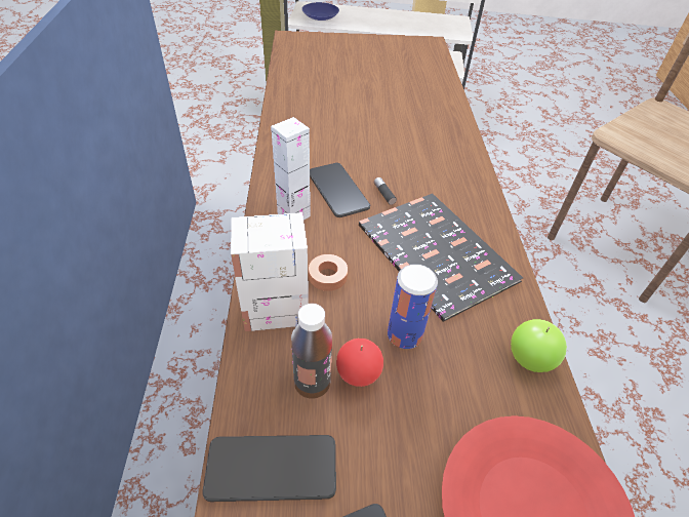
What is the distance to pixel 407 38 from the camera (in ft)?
4.811

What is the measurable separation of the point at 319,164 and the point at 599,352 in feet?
3.662

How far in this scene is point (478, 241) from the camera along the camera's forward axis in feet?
2.870

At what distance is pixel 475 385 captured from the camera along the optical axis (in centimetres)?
69.2

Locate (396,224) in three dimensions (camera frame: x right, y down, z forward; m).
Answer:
(0.095, -0.063, 0.897)

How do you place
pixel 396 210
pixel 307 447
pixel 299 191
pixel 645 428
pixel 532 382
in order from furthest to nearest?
1. pixel 645 428
2. pixel 396 210
3. pixel 299 191
4. pixel 532 382
5. pixel 307 447

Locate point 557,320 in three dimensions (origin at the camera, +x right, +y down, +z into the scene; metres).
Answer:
(0.705, 0.205, 1.628)

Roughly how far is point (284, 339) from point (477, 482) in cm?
32.2

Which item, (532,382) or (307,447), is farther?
(532,382)

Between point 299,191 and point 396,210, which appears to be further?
point 396,210

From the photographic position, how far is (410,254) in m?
0.846

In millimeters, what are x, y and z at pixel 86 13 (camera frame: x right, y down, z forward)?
(-534, -508, 1033)

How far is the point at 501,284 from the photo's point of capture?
80.8cm

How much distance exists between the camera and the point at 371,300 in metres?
0.788

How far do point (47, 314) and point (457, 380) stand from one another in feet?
2.380

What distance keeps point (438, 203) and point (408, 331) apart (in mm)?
337

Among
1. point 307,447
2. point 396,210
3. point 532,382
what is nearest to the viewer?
point 307,447

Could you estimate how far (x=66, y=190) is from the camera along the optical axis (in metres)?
0.957

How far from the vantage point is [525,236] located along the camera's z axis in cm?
189.8

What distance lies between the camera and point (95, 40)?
3.529 feet

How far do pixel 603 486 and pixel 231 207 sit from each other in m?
1.616

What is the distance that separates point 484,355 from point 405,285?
190 millimetres

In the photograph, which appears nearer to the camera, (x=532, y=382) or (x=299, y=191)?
(x=532, y=382)
